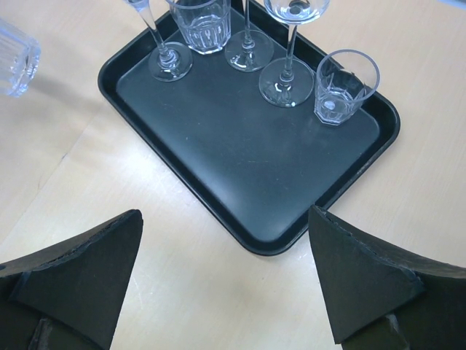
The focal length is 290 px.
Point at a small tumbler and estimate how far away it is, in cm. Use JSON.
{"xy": [348, 74], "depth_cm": 32.6}
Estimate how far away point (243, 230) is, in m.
0.333
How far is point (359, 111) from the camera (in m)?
0.360
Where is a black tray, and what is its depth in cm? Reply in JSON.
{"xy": [258, 160], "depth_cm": 35.6}
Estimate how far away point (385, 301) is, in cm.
7.3
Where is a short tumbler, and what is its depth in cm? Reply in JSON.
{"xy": [202, 20], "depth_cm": 35.0}
